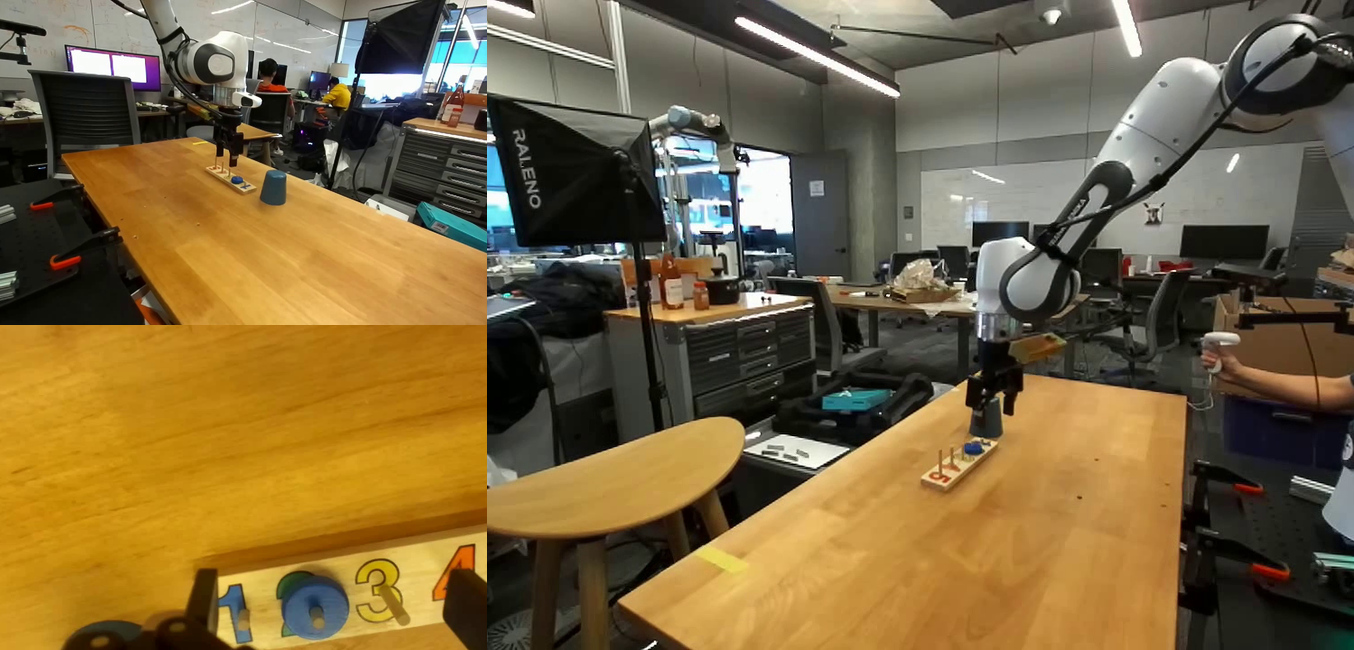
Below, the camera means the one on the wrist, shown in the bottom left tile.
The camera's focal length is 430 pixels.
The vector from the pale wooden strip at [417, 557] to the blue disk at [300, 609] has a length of 7.2 centimeters.
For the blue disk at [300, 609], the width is 3.9 centimeters.
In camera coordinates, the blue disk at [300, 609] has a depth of 23.9 centimeters.
